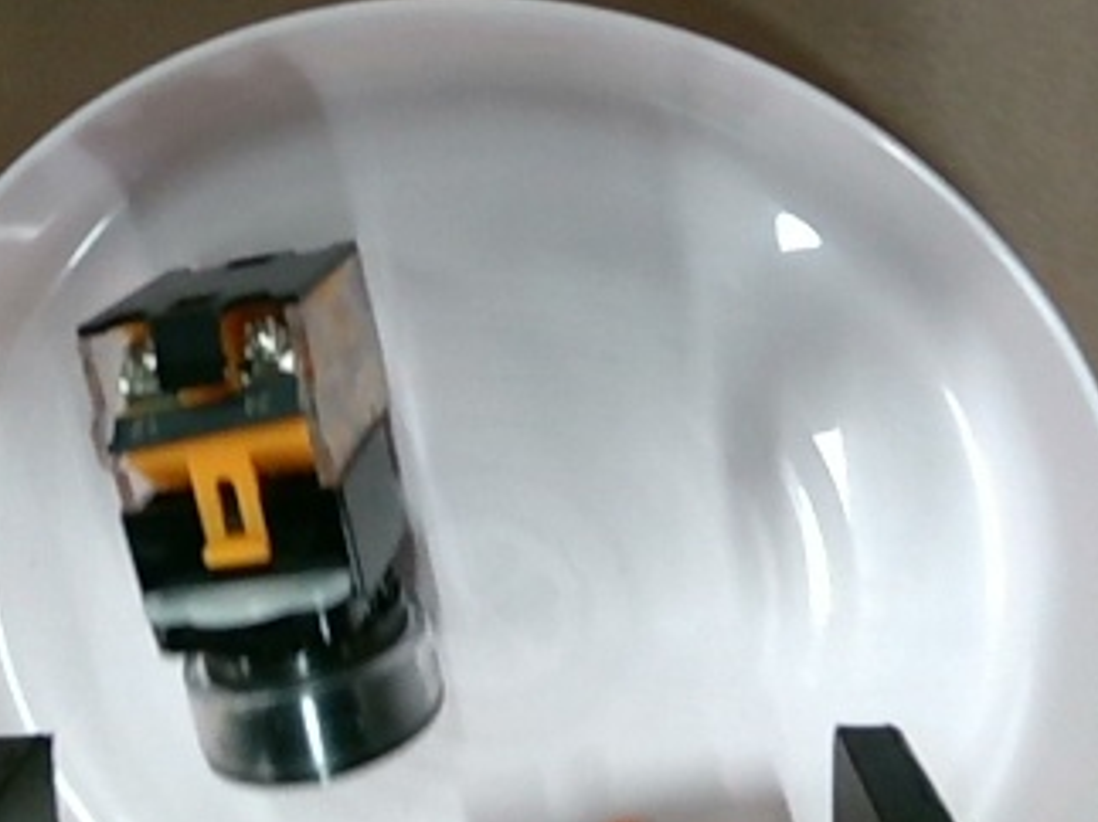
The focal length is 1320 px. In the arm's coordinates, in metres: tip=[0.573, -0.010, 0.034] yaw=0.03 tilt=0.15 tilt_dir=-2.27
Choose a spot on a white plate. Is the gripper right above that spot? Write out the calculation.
White plate: pixel (769, 470)
Where the gripper would land: (482, 612)
Gap right in the picture ≈ 0.042 m
Gap up in the picture ≈ 0.024 m
Picture right, in the arm's axes = (cos(yaw), sin(yaw)) = (cos(0.03), sin(0.03)) = (1.000, 0.030)
Picture up, in the arm's axes = (-sin(yaw), cos(yaw)) = (-0.030, 1.000)
Move = gap right × picture right + gap up × picture up = 0.042 × (1.000, 0.030) + 0.024 × (-0.030, 1.000) = (0.041, 0.025) m
New position = tip + move = (0.573, -0.010) + (0.041, 0.025) = (0.614, 0.015) m
Distance to move = √(0.041² + 0.025²) = 0.048 m
Lined up (within 0.02 m)? 0.048 ≥ 0.02, so no
